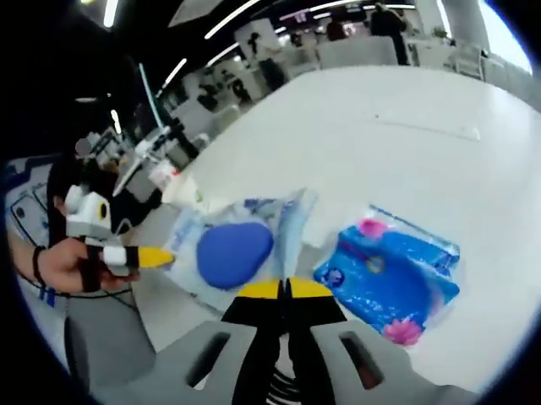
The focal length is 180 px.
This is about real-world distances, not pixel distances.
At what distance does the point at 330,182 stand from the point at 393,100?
31.5 cm

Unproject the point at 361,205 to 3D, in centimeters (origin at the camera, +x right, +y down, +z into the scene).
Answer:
(10.2, 0.9, 20.5)

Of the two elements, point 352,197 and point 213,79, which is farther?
point 213,79

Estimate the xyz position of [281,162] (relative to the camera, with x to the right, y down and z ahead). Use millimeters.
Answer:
(5, -67, 330)

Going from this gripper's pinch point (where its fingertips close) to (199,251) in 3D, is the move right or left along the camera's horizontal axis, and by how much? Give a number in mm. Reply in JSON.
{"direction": "left", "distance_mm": 111}

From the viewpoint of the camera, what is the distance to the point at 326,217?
0.708 ft

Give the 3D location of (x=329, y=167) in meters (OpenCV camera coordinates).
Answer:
(0.079, -0.048, 0.270)

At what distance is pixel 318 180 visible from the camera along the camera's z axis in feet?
0.861

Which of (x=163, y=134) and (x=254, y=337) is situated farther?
(x=163, y=134)

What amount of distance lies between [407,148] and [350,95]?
0.289 metres

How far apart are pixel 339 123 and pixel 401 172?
0.619 ft

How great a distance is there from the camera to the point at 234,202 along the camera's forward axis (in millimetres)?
309

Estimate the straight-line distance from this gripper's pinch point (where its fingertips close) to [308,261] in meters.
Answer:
0.066

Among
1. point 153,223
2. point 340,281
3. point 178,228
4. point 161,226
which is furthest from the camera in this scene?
point 153,223

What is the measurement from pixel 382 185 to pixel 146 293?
1.477ft

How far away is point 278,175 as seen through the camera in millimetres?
307

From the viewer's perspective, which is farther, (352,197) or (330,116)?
(330,116)

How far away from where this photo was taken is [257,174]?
335mm

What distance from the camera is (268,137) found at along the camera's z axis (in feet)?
1.384

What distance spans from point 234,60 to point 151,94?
3.716 m

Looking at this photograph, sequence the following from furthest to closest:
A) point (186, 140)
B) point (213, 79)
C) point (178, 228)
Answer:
point (213, 79), point (186, 140), point (178, 228)

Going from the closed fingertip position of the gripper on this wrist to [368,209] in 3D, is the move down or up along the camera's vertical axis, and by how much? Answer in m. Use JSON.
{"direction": "up", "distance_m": 0.042}

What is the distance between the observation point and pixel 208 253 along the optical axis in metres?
0.197

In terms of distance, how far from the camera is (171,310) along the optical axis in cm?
20.4

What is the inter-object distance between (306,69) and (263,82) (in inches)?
50.28

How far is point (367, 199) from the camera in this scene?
0.206 meters

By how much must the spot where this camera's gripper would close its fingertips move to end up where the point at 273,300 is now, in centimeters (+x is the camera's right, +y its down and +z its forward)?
(-1.4, -0.7, -5.3)
